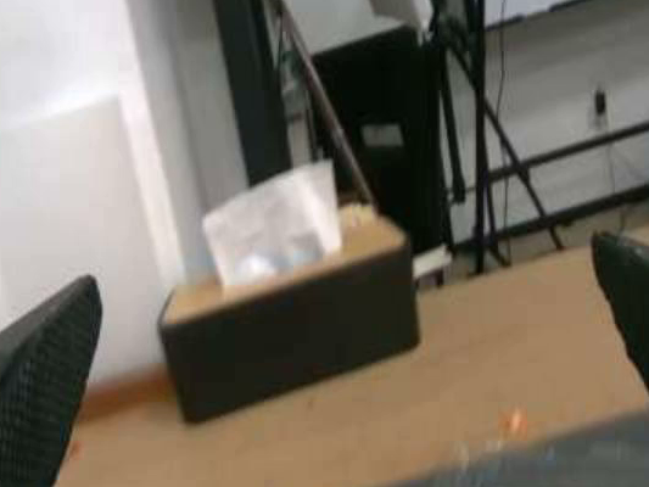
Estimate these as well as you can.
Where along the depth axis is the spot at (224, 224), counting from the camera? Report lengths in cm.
55.2cm.
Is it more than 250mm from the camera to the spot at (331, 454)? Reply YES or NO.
YES.
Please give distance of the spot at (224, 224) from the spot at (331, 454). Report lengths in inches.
7.7in.
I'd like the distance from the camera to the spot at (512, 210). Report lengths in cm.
276.2cm.
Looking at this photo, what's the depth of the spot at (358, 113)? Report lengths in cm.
258.7cm.
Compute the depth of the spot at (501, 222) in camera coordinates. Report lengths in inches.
109.2in.
